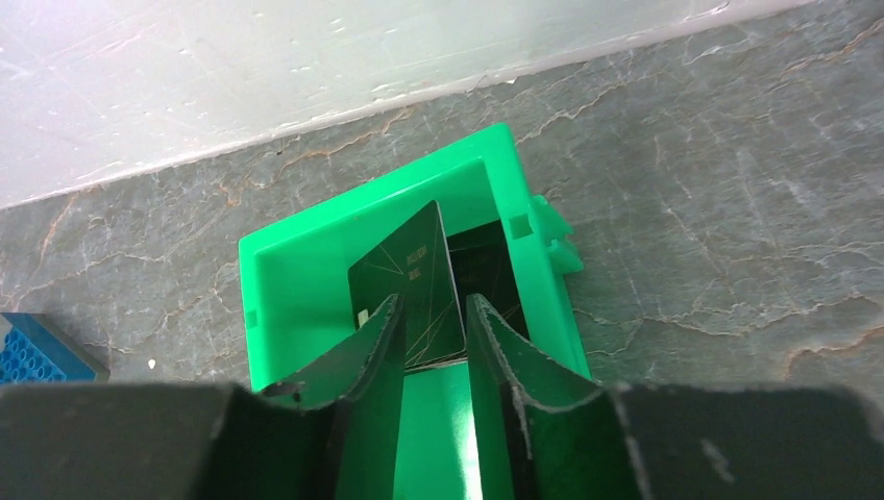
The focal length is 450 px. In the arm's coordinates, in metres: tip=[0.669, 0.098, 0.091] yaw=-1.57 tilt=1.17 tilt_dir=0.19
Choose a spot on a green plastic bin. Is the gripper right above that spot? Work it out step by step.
Green plastic bin: at (302, 302)
Spot straight below the gripper: (452, 307)
Offset right in the image ≈ -0.067 m
Offset up in the image ≈ 0.005 m
Image right, in the arm's axes = (cos(yaw), sin(yaw)) = (cos(-1.57), sin(-1.57)) = (0.001, -1.000)
Image up, in the arm's axes = (-sin(yaw), cos(yaw)) = (1.000, 0.001)
Move = offset right × image right + offset up × image up = -0.067 × (0.001, -1.000) + 0.005 × (1.000, 0.001) = (0.005, 0.067) m
Target = tip + move = (0.669, 0.098) + (0.005, 0.067) = (0.674, 0.165) m
Length of the move = √(0.005² + 0.067²) = 0.067 m
Lined up (within 0.02 m)? 0.067 ≥ 0.02, so no
